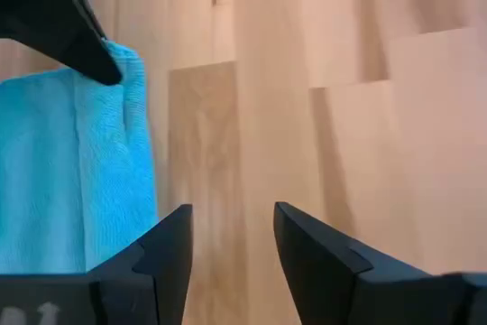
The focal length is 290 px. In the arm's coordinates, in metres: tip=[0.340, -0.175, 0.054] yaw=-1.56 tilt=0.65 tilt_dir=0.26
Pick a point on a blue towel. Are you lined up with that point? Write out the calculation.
Blue towel: at (63, 171)
Spot straight below the gripper: (243, 227)
Error right in the picture ≈ -0.114 m
Error up in the picture ≈ 0.037 m
Picture right, in the arm's axes = (cos(yaw), sin(yaw)) = (cos(-1.56), sin(-1.56)) = (0.011, -1.000)
Picture up, in the arm's axes = (-sin(yaw), cos(yaw)) = (1.000, 0.011)
Move = error right · picture right + error up · picture up = -0.114 · (0.011, -1.000) + 0.037 · (1.000, 0.011) = (0.036, 0.114) m
New position = tip + move = (0.340, -0.175) + (0.036, 0.114) = (0.376, -0.061) m
Length of the move = √(0.036² + 0.114²) = 0.120 m
Lined up (within 0.02 m)? 0.120 ≥ 0.02, so no
